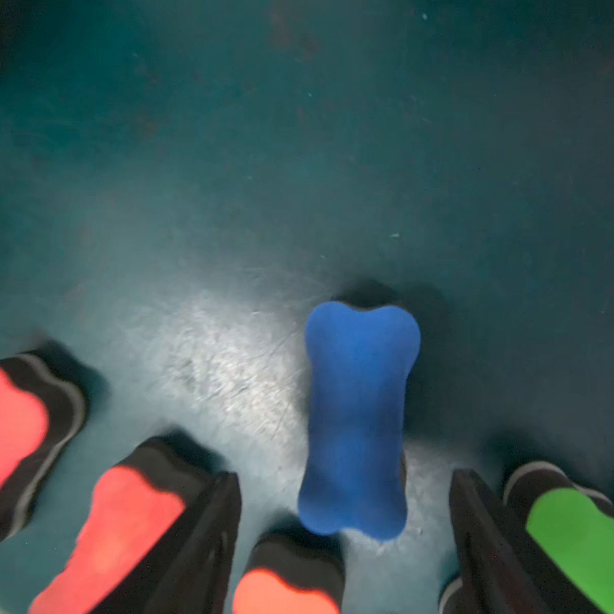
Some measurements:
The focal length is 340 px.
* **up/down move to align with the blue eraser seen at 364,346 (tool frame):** 2.7 cm up.
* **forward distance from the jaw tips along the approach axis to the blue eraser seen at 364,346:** 3.0 cm.
